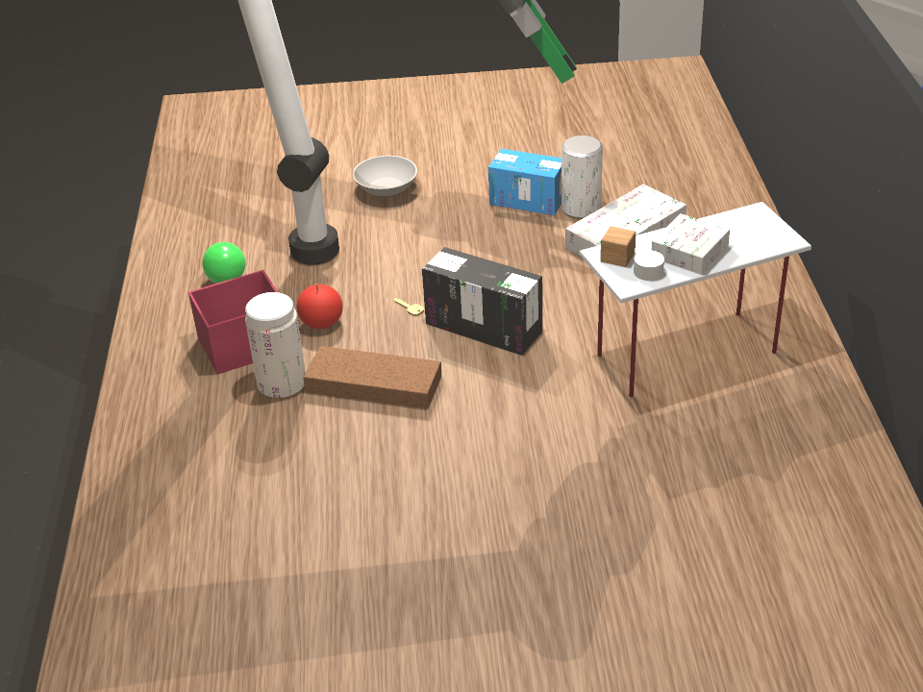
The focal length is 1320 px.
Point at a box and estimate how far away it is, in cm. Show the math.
Position in the image: (373, 377)
Endpoints: (308, 368), (437, 385)
Size in the image = √((437 − 308)² + (385 − 368)²) = 130 px
Real size ≈ 18.6 cm
Distance = focal length × real size ÷ size in the image = 1320 × 18.6 ÷ 130 = 188.9 cm
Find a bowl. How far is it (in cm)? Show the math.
Position in the image: (385, 175)
Endpoints: (353, 175), (415, 175)
Size in the image = 415 − 353 = 62 px
Real size ≈ 10.7 cm
Distance = focal length × real size ÷ size in the image = 1320 × 10.7 ÷ 62 = 227.8 cm
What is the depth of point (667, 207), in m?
2.120
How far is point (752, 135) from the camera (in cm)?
228.2
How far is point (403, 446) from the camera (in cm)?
176.0
